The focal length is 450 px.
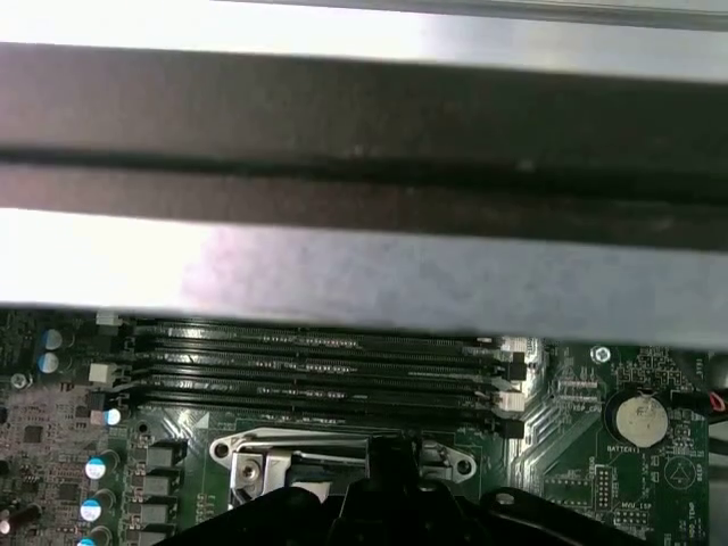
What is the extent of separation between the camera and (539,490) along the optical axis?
17.5 centimetres

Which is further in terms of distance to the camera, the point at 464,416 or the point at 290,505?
the point at 464,416

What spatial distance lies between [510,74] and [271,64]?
1.6 centimetres

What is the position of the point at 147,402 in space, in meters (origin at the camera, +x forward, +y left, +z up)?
(0.176, 0.085, -0.048)

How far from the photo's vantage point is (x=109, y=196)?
3.1 cm

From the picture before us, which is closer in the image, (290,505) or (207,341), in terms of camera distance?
(290,505)

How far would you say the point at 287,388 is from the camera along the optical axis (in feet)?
0.580

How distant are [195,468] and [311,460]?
0.046 m

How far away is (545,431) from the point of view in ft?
0.580

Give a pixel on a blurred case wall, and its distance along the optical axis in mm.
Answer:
(364, 274), 30 mm

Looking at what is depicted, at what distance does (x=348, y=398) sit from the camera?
17.7cm

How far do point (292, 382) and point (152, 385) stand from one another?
0.181ft

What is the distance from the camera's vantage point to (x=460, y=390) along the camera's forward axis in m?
0.175

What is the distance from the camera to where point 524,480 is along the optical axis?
0.574ft

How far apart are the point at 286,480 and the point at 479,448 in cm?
7.6

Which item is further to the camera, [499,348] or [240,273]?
[499,348]

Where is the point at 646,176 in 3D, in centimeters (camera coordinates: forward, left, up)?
(3.0, -1.9, 0.7)

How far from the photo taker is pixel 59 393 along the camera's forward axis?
0.178 metres
